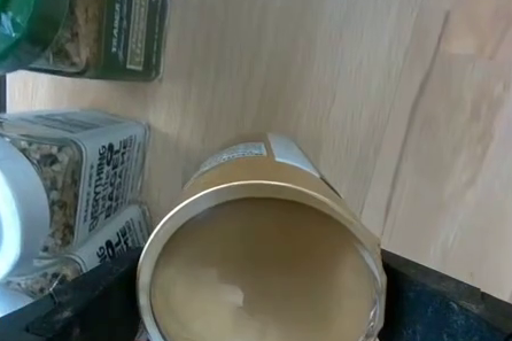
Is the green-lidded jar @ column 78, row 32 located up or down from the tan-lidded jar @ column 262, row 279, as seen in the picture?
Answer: up
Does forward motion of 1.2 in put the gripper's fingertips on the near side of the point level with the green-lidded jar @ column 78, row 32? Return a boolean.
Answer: False
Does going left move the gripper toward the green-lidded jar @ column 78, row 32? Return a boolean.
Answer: True
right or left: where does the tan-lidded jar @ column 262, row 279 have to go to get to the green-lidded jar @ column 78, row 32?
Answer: left
